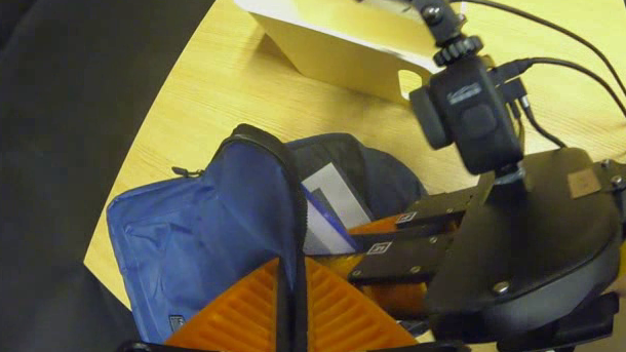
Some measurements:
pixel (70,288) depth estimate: 46.7 centimeters
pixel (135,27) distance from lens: 40.5 centimeters
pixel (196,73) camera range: 52.5 centimeters
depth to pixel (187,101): 51.9 centimeters
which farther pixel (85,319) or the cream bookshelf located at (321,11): pixel (85,319)
